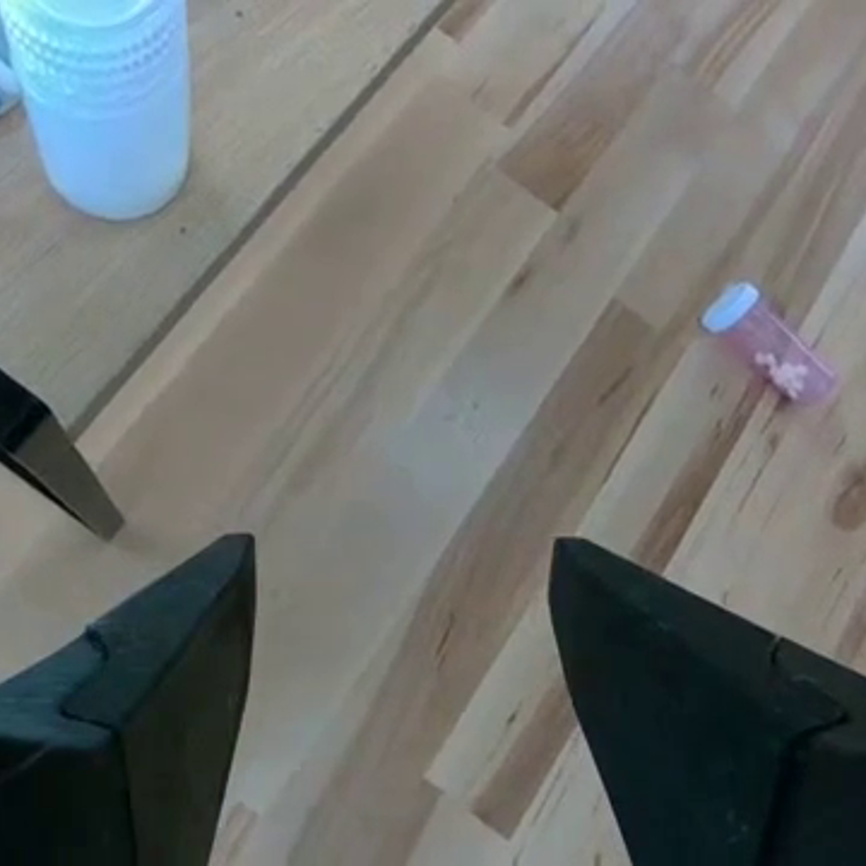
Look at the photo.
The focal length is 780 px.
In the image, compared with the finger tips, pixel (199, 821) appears lower.
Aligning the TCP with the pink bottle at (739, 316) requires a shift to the right.
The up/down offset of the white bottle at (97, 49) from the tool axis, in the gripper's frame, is 7.3 centimeters up.
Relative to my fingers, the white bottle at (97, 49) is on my left.
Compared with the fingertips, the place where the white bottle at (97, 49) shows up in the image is higher.
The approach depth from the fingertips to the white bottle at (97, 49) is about 4.8 centimeters.
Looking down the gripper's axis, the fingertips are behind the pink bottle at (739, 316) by 27.1 centimeters.
